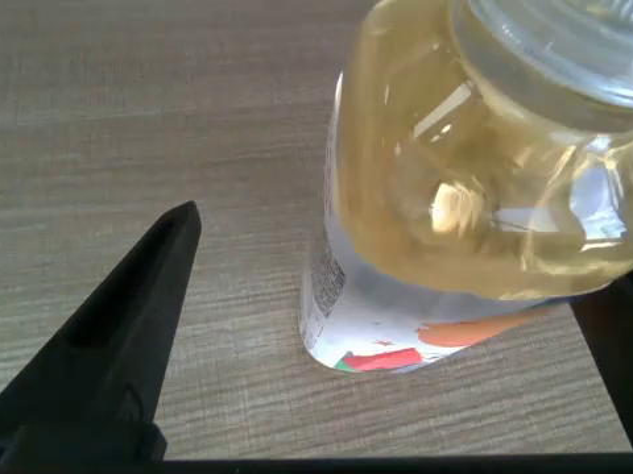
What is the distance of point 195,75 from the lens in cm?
26.1

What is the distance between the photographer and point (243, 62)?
0.890 feet

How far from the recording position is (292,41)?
286 mm

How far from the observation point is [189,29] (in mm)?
279

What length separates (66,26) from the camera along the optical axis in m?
0.266

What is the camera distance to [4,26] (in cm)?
26.0

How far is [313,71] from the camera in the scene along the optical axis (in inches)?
10.81

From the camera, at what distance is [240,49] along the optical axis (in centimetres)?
27.6
